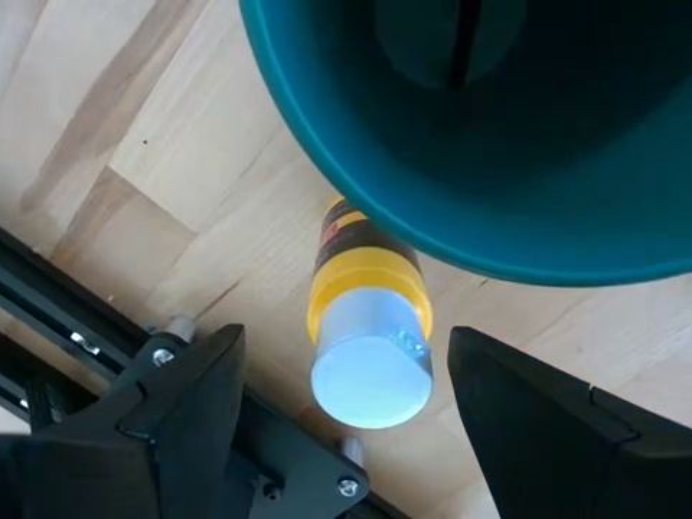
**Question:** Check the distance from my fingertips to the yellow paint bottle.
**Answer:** 1.0 centimetres.

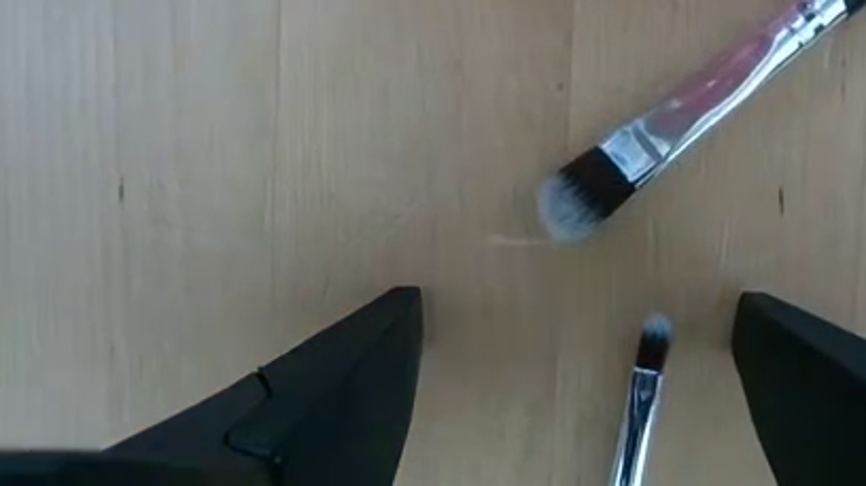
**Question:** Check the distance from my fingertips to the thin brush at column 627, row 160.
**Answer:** 2.8 centimetres.

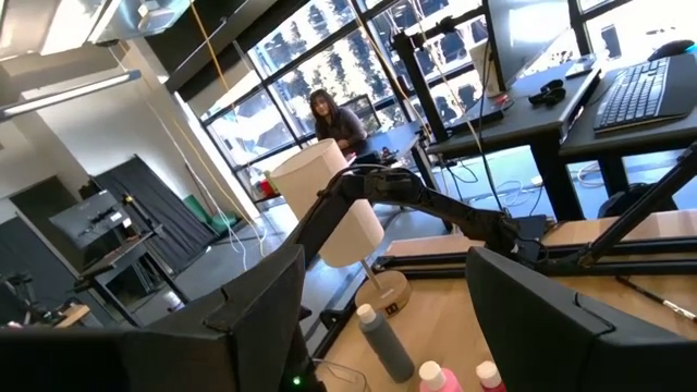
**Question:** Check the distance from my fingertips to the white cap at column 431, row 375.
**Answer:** 38.9 centimetres.

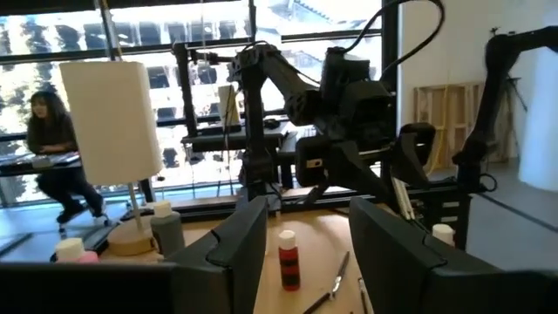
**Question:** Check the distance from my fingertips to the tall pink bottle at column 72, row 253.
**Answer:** 37.8 centimetres.

